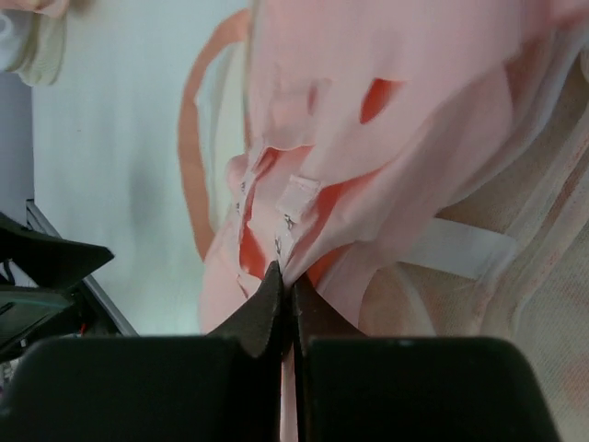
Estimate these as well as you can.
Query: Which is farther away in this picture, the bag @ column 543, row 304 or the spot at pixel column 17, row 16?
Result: The spot at pixel column 17, row 16
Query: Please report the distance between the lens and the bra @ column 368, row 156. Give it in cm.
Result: 13.1 cm
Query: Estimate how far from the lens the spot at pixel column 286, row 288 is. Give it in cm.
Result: 12.0 cm
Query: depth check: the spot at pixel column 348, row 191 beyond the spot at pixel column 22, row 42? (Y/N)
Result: N
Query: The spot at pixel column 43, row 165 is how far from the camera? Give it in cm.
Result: 59.8 cm
